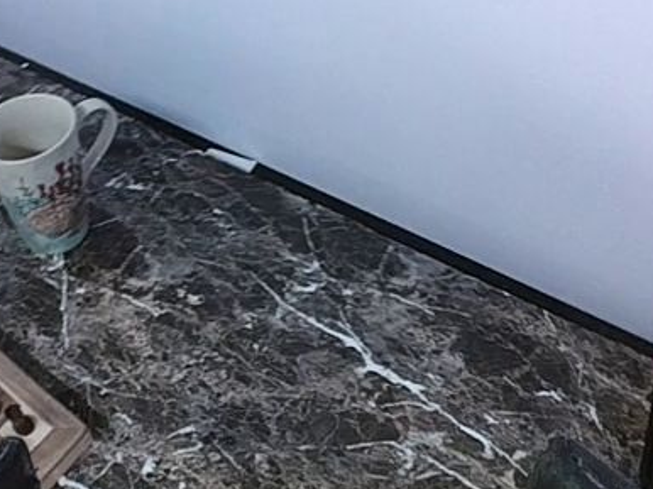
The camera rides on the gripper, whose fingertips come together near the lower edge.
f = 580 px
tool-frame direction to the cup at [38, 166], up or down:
down
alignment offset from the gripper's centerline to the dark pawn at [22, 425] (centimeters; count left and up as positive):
(19.8, -24.1)
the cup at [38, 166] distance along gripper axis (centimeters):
35.1
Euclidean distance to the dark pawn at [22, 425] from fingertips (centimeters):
37.3
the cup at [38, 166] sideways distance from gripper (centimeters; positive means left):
20.5
